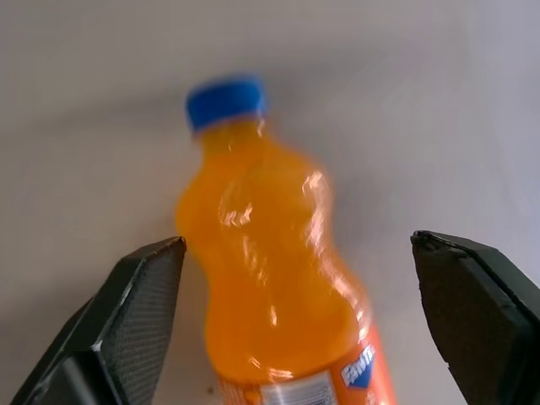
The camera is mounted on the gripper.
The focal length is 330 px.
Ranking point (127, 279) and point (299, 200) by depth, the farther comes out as point (299, 200).
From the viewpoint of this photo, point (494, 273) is 7 cm away.
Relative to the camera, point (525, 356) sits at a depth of 6 cm.
